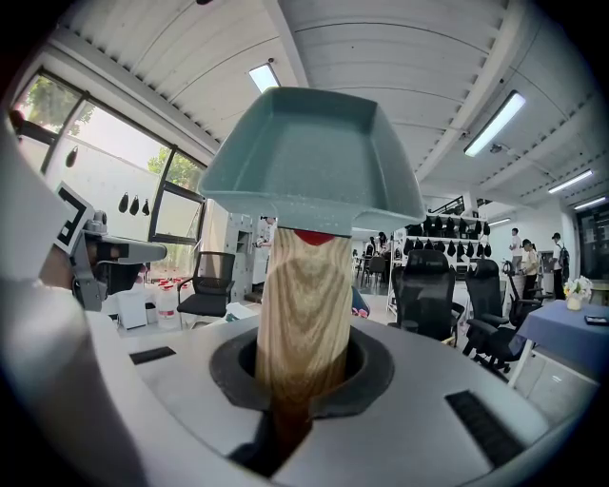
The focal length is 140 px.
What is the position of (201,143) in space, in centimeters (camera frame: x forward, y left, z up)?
(206.3, 196.1, 184.6)

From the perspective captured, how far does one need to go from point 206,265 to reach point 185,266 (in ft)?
4.377

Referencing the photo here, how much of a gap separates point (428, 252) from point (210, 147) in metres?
3.663

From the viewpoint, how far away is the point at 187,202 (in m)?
2.417

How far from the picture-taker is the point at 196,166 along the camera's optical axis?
2475 mm

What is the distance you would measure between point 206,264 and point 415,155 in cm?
406.4

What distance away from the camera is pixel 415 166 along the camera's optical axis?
2542 millimetres

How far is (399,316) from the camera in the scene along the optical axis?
941mm

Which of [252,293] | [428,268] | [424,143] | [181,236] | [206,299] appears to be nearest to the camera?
[428,268]

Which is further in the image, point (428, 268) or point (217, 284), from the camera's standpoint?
point (217, 284)

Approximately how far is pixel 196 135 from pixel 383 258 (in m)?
5.131

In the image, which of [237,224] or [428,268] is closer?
[428,268]

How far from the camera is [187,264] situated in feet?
8.146

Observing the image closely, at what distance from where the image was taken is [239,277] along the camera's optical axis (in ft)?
9.270

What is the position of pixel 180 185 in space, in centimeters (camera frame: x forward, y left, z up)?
(221.6, 246.1, 110.5)

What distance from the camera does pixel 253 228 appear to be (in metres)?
3.261

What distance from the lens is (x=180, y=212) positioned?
90.06 inches

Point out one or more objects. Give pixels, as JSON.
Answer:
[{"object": "square grey-green frying pan", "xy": [314, 163]}]
